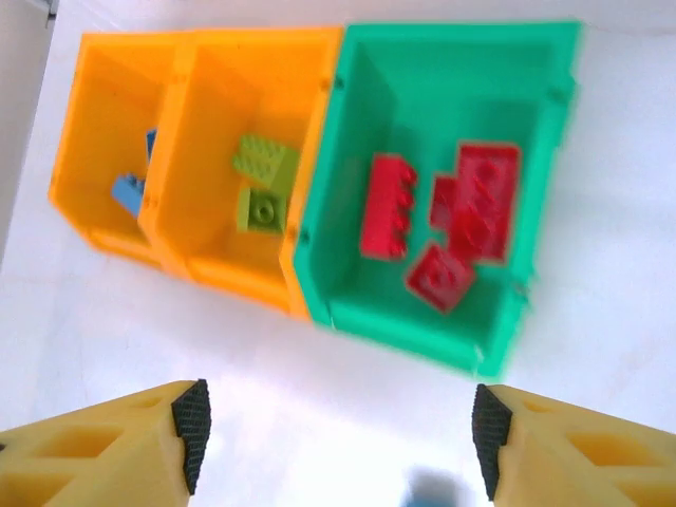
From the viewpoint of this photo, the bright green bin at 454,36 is 20.7 centimeters away.
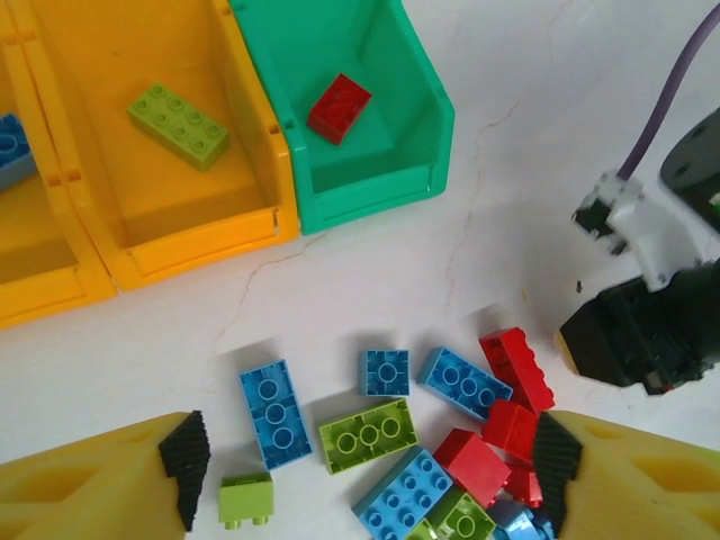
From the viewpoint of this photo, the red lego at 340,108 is 34.7 centimeters away.
